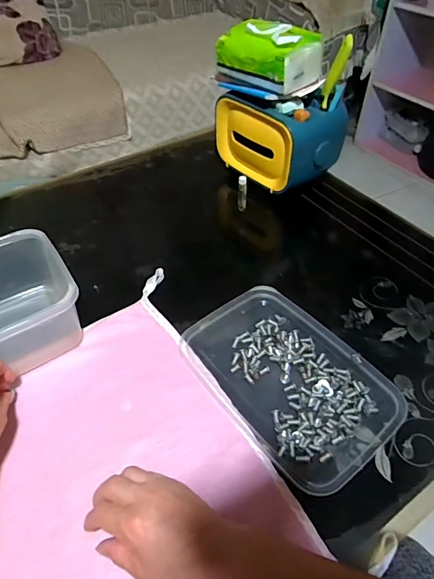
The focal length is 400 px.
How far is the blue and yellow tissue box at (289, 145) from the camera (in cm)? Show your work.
Edge pixels: (214, 133), (346, 133)
Real span ≈ 23.6 cm
Apparent span = 346 − 214 = 132 px
Distance = focal length × real span / apparent span = 400 × 23.6 / 132 = 71.5 cm
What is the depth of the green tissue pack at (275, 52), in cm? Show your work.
Edge pixels: (216, 44), (322, 67)
Real span ≈ 17.0 cm
Apparent span = √((322 − 216)² + (67 − 44)²) = 108 px
Distance = focal length × real span / apparent span = 400 × 17.0 / 108 = 63.0 cm
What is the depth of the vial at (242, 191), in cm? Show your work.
Edge pixels: (242, 175), (241, 212)
Real span ≈ 6.2 cm
Apparent span = √((242 − 241)² + (212 − 175)²) = 37 px
Distance = focal length × real span / apparent span = 400 × 6.2 / 37 = 67.0 cm
